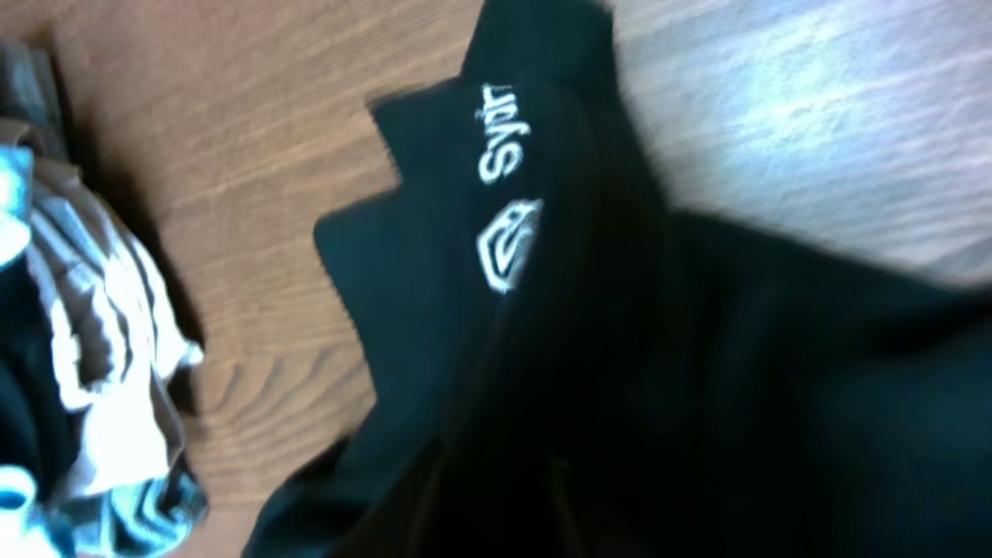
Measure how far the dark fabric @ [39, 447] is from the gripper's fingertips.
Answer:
roughly 265 millimetres
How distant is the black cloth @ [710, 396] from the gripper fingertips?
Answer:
roughly 117 millimetres
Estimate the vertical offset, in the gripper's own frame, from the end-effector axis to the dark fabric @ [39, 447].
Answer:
105 millimetres down
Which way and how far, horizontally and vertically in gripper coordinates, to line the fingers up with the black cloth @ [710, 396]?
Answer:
78 millimetres right; 46 millimetres down
